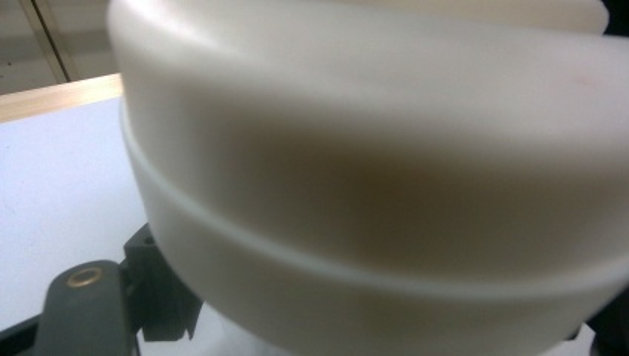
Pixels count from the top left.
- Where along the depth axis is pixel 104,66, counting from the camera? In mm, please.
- Pixel 104,66 sits about 1190mm away.
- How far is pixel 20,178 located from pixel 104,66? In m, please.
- approx 1.265m
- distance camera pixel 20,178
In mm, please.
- Its depth is about 173mm.
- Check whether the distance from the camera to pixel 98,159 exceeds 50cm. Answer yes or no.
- no
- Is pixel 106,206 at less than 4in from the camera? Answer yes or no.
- no
